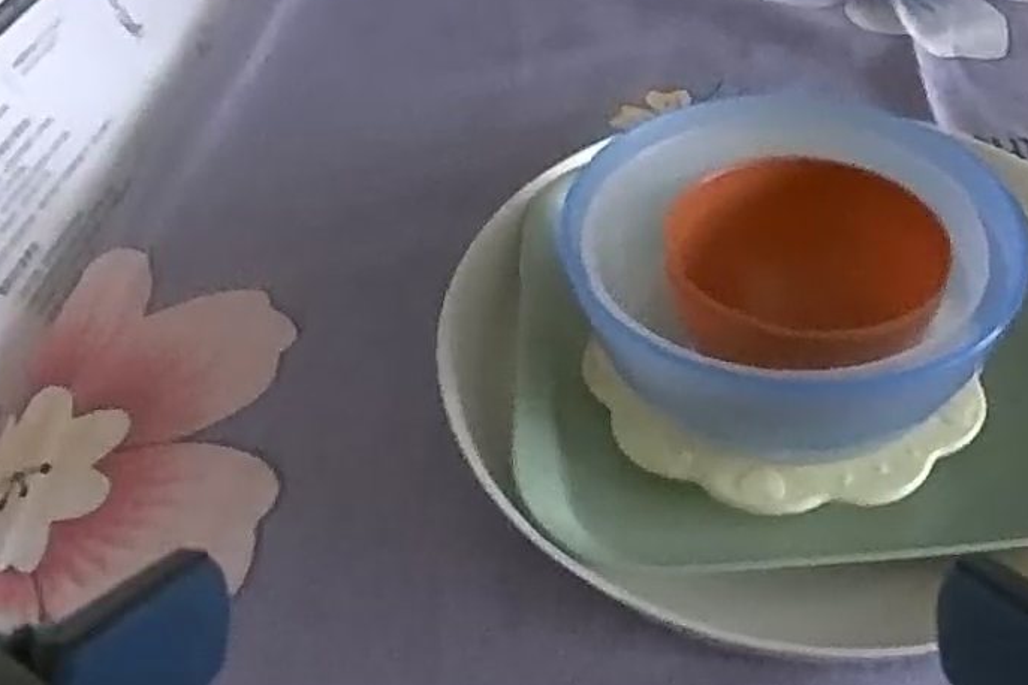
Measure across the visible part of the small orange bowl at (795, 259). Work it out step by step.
Real size ≈ 6.5 cm
Opposite edges: (665, 263), (950, 263)
Size in the image = 950 - 665 = 285 px
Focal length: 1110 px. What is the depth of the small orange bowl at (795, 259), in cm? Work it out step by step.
Distance = focal length * real size / size in the image = 1110 * 6.5 / 285 = 25.3 cm
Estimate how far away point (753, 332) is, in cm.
22.3
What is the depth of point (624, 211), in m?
0.26
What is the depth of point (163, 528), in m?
0.26
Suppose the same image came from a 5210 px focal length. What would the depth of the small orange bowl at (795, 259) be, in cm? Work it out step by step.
Distance = focal length * real size / size in the image = 5210 * 6.5 / 285 = 118.8 cm
